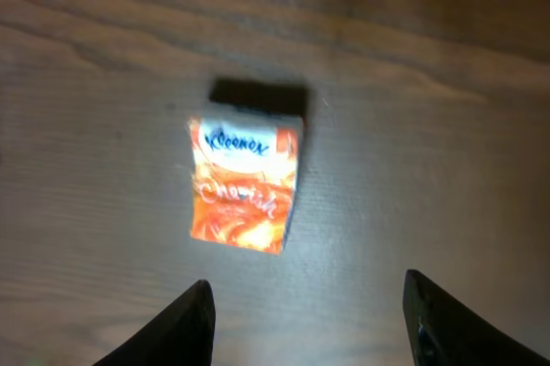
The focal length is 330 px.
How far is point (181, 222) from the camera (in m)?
0.215
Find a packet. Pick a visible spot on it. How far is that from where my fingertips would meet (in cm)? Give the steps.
Where the fingertips would meet: pixel (298, 302), depth ≈ 9.5 cm
Packet: pixel (244, 141), depth ≈ 15.3 cm
Ahead = object depth - fingertip depth = 15.3 - 9.5 = 5.8 cm
Right of the fingertips ≈ -2.5 cm
Down from the fingertips ≈ -5.3 cm
Straight-line distance = sqrt(ahead^2 + right^2 + down^2) = sqrt(5.8^2 + (-2.5)^2 + (-5.3)^2) = 8.2 cm
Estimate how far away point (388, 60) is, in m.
0.160
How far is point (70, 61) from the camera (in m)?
0.172
